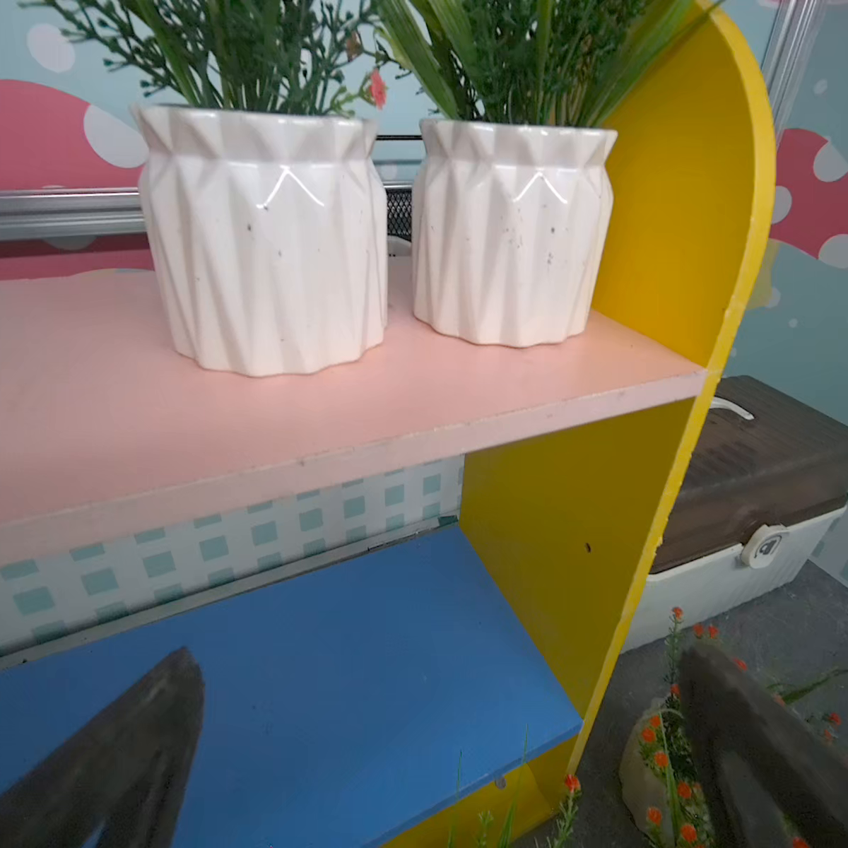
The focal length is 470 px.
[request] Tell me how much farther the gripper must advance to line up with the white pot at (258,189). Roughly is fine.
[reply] 0.10 metres
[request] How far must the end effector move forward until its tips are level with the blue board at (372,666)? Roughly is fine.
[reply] 0.18 metres
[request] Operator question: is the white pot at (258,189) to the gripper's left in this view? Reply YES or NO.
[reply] YES
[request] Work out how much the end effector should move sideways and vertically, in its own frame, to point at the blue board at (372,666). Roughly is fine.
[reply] Left by 0.05 metres; down by 0.24 metres
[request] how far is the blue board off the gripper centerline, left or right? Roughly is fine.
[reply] Left by 0.05 metres
